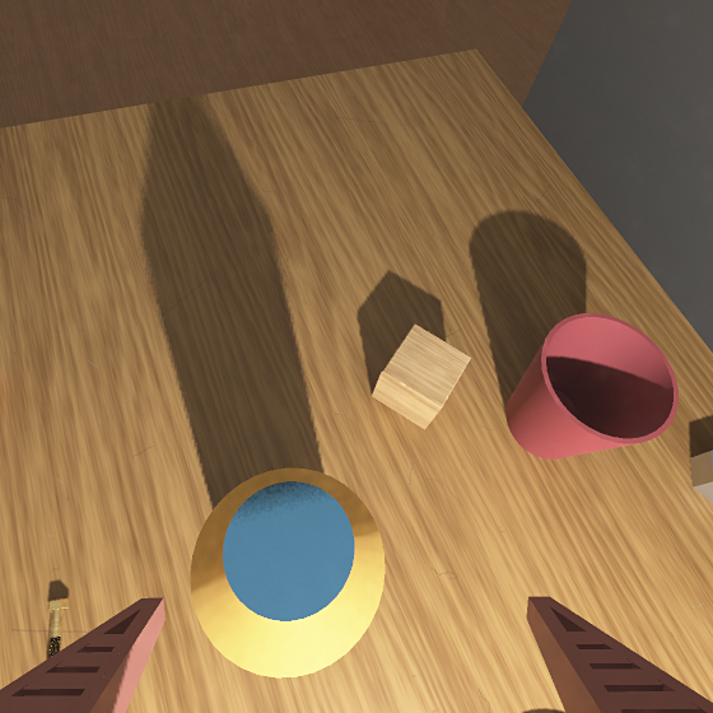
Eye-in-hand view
- Next, the distance between the bolt located at (56, 623) and the point at (526, 483).
1: 630 millimetres 2: 299 millimetres 3: 68 millimetres 4: 142 millimetres
- 2
- depth from camera for the bolt located at (56, 623)
1: 159 millimetres 2: 271 millimetres
- 2
- What's the camera depth reading for the cup located at (593, 388)?
1: 228 millimetres 2: 353 millimetres 3: 147 millimetres 4: 545 millimetres
- 2
- Say which is nearer to the lens: the point at (526, 483) or the point at (321, 201).
1: the point at (526, 483) 2: the point at (321, 201)
- 1
- Pick the nearer of the block located at (420, 376) and the bottle located at (287, 572).
1: the block 2: the bottle
- 2
